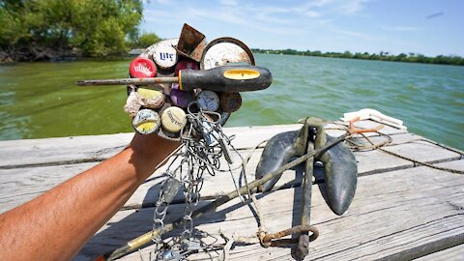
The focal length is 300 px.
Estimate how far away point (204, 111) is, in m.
0.379
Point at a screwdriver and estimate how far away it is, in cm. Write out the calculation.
Location: (205, 79)
Edge pixels: (77, 83), (271, 77)
Size in the image = sqrt((271 - 77)^2 + (83 - 77)^2) = 194 px
True size ≈ 22.8 cm
Depth = focal length * true size / size in the image = 300 * 22.8 / 194 = 35.3 cm
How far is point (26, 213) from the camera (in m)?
0.342
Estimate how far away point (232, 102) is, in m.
0.392
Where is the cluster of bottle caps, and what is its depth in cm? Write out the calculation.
Location: (169, 96)
Edge pixels: (130, 75), (228, 117)
Size in the image = sqrt((228 - 130)^2 + (117 - 75)^2) = 107 px
True size ≈ 13.3 cm
Depth = focal length * true size / size in the image = 300 * 13.3 / 107 = 37.3 cm
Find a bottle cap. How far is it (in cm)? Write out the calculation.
Location: (146, 122)
Edge pixels: (132, 124), (159, 119)
Size in the image = sqrt((159 - 132)^2 + (124 - 119)^2) = 27 px
True size ≈ 3.1 cm
Depth = focal length * true size / size in the image = 300 * 3.1 / 27 = 34.4 cm
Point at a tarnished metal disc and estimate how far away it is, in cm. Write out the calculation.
Location: (225, 53)
Edge pixels: (201, 57), (250, 50)
Size in the image = sqrt((250 - 201)^2 + (57 - 50)^2) = 49 px
True size ≈ 6.4 cm
Depth = focal length * true size / size in the image = 300 * 6.4 / 49 = 39.2 cm
